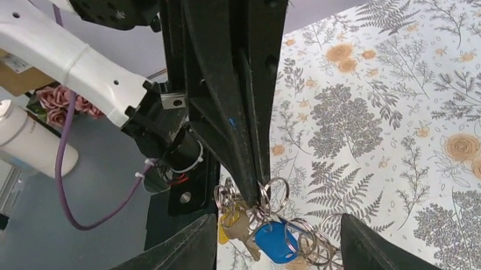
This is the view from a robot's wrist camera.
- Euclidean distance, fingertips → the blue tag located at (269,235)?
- Roughly 2.2 in.
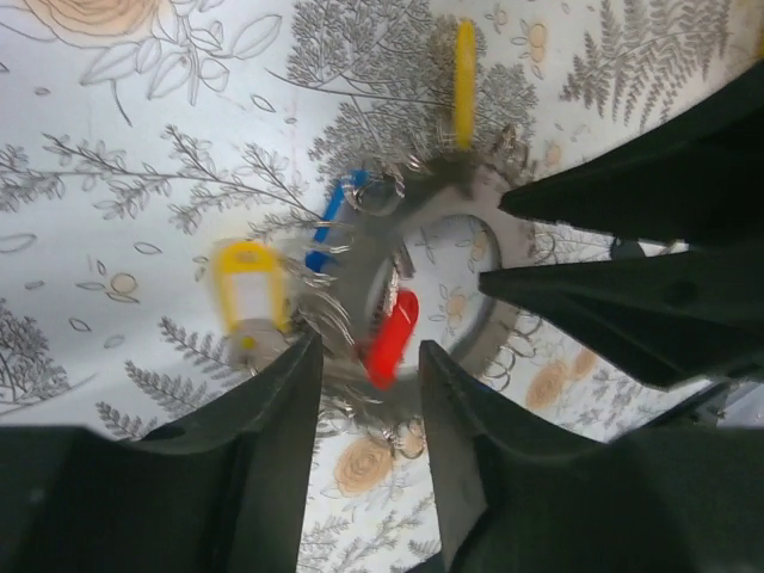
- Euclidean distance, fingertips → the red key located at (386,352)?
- Roughly 2.9 in.
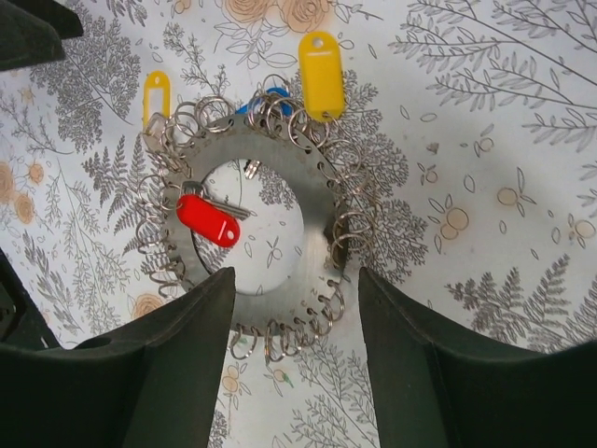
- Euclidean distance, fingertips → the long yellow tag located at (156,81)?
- Roughly 7.4 in.
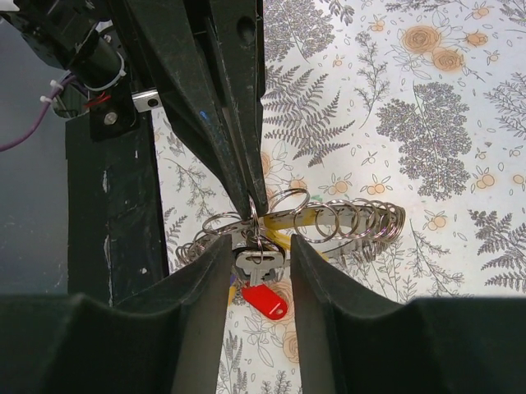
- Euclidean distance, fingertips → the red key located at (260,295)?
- Roughly 6.3 in.
